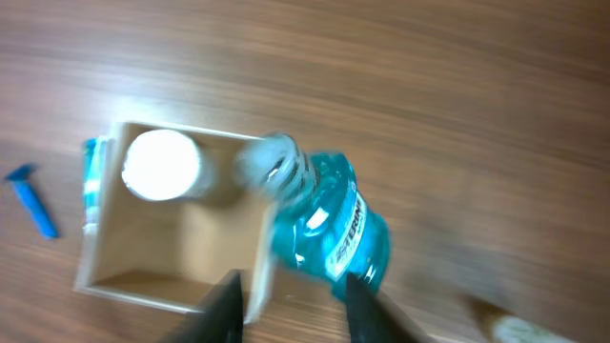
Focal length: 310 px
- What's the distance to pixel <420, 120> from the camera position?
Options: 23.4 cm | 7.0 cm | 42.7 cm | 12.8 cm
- 42.7 cm
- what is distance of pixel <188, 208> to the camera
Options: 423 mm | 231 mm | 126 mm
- 423 mm
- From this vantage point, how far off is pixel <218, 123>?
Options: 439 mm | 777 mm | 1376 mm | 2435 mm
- 439 mm
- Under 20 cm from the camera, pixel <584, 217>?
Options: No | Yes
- No
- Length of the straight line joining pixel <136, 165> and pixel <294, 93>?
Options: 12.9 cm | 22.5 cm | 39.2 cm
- 22.5 cm
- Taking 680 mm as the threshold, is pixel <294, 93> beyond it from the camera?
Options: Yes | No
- No
